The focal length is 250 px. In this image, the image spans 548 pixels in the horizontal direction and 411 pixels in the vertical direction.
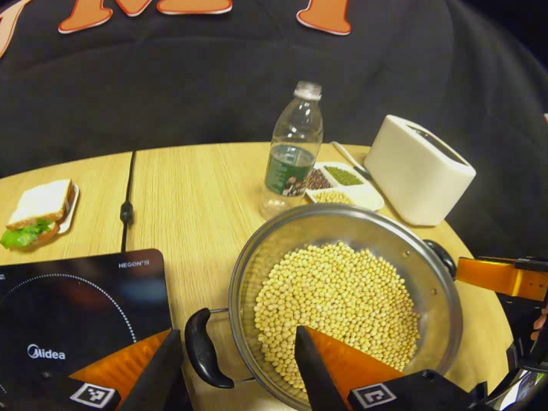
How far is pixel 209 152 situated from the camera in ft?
1.69

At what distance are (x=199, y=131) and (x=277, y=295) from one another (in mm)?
486

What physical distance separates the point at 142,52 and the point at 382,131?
0.52 meters

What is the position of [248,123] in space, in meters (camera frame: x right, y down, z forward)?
(-0.057, -0.237, 0.586)

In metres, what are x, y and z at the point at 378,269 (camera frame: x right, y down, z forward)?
(0.144, 0.092, 0.297)

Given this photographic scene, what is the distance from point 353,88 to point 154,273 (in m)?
0.65

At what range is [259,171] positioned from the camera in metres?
0.47

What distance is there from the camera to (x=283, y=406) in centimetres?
16.1

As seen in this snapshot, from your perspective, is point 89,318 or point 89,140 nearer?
point 89,318

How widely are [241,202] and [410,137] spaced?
31.9 cm

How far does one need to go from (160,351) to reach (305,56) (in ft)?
2.11

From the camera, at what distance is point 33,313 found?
0.13 meters

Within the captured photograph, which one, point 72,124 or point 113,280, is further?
point 72,124

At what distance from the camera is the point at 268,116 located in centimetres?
58.6

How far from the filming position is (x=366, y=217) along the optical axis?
29.6 cm

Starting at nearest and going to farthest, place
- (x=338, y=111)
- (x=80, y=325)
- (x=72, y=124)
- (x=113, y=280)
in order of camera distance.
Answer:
1. (x=80, y=325)
2. (x=113, y=280)
3. (x=72, y=124)
4. (x=338, y=111)

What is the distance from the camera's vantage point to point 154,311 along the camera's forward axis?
0.590 feet

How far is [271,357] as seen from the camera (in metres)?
0.19

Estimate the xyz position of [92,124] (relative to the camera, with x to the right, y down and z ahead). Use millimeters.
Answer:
(-411, -234, 431)

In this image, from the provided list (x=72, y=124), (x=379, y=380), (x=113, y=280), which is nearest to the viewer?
(x=379, y=380)

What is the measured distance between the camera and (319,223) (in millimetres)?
291

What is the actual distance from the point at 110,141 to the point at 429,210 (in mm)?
714

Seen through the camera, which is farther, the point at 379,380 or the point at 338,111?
the point at 338,111
